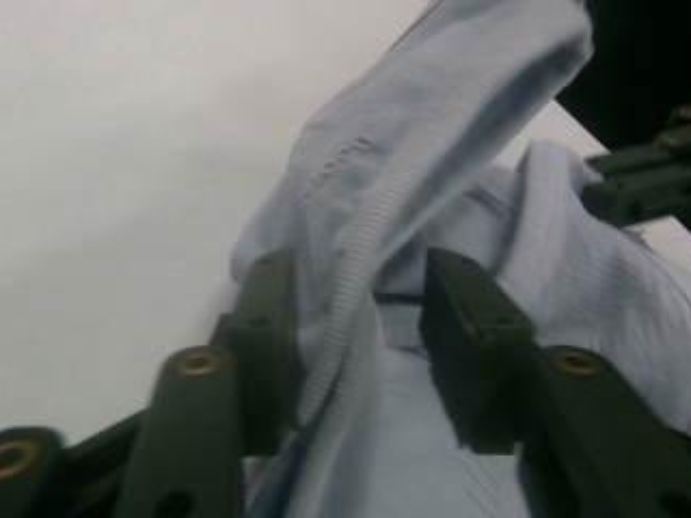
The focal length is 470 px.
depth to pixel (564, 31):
4 inches
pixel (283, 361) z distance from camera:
3 inches
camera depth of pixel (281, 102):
10 inches
